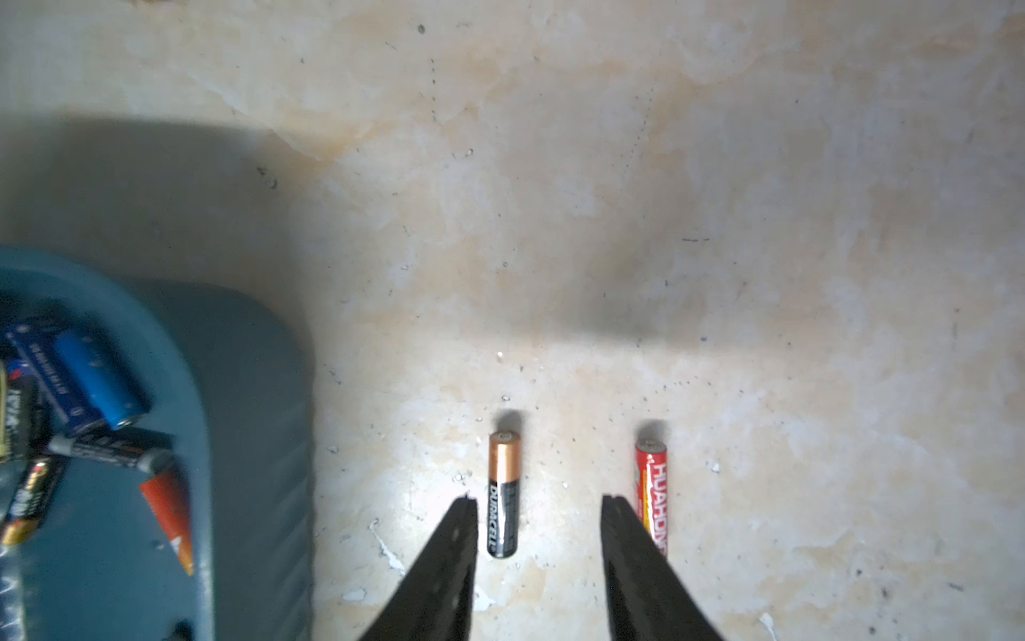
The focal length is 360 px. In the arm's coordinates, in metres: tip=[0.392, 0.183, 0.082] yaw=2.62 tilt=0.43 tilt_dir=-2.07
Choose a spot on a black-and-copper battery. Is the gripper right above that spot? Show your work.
Black-and-copper battery: pixel (503, 495)
Going straight down, the gripper lands at: (534, 431)
Error right in the picture ≈ -0.013 m
Error up in the picture ≈ -0.021 m
Picture right, in the arm's axes = (cos(yaw), sin(yaw)) = (cos(2.62), sin(2.62)) = (-0.867, 0.498)
Picture up, in the arm's axes = (-sin(yaw), cos(yaw)) = (-0.498, -0.867)
Move = error right × picture right + error up × picture up = -0.013 × (-0.867, 0.498) + (-0.021) × (-0.498, -0.867) = (0.022, 0.012) m
New position = tip + move = (0.392, 0.183) + (0.022, 0.012) = (0.414, 0.195) m
Distance to move = √(0.022² + 0.012²) = 0.025 m
Lined up (within 0.02 m)? 0.025 ≥ 0.02, so no
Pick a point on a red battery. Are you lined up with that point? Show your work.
Red battery: pixel (653, 482)
Going straight down, the gripper lands at: (534, 431)
Error right in the picture ≈ 0.050 m
Error up in the picture ≈ -0.016 m
Picture right, in the arm's axes = (cos(yaw), sin(yaw)) = (cos(2.62), sin(2.62)) = (-0.867, 0.498)
Picture up, in the arm's axes = (-sin(yaw), cos(yaw)) = (-0.498, -0.867)
Move = error right × picture right + error up × picture up = 0.050 × (-0.867, 0.498) + (-0.016) × (-0.498, -0.867) = (-0.035, 0.039) m
New position = tip + move = (0.392, 0.183) + (-0.035, 0.039) = (0.357, 0.222) m
Distance to move = √((-0.035)² + 0.039²) = 0.052 m
Lined up (within 0.02 m)? 0.052 ≥ 0.02, so no
